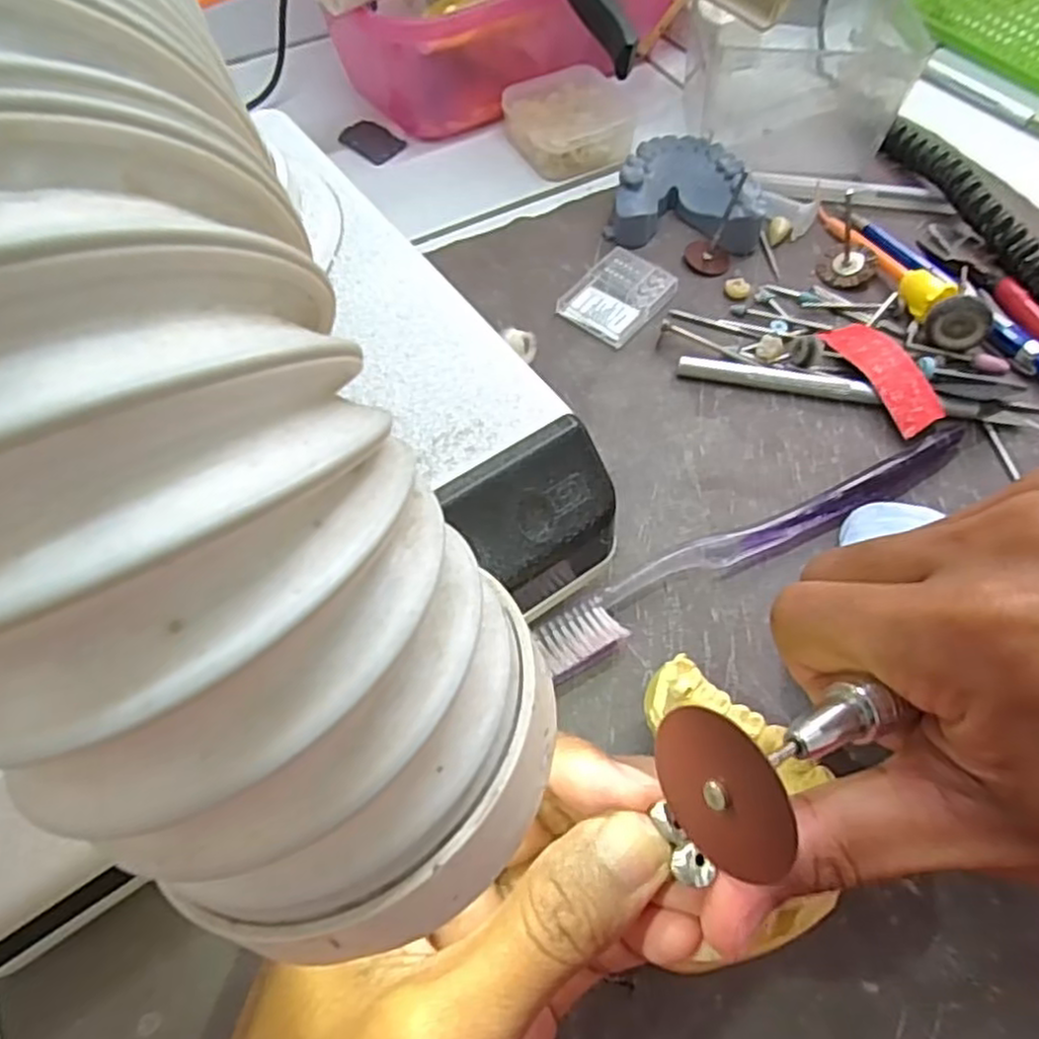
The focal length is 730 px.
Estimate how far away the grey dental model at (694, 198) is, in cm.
33.4
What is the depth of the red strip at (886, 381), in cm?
28.9
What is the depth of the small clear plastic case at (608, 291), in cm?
31.3
